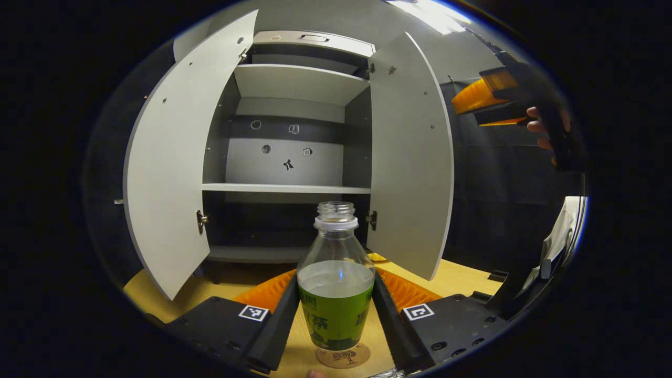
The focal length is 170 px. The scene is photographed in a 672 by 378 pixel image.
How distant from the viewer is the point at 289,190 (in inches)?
15.36

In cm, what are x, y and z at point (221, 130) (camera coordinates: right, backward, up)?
(-39.7, -45.3, 23.6)

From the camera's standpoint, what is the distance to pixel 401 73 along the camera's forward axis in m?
0.323

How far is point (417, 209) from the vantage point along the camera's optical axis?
31.5 cm

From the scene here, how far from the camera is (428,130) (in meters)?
0.282

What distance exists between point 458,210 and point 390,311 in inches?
50.99

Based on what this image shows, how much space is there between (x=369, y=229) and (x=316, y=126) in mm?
545

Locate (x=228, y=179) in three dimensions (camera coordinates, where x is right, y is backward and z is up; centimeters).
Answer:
(-43.4, -58.6, 5.0)

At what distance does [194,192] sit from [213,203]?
0.543ft

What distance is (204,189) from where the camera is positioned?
31.3cm

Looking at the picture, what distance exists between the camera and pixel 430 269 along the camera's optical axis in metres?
0.264

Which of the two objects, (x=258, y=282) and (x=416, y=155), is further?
(x=258, y=282)

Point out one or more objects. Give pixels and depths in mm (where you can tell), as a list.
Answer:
- coaster (344,356)
- bottle (336,278): 104 mm

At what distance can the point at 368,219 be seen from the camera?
475mm

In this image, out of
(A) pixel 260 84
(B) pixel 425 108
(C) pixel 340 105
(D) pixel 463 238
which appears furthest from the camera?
(D) pixel 463 238

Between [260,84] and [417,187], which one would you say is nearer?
[417,187]

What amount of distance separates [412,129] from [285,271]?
0.627m

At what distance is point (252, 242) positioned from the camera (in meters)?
0.459
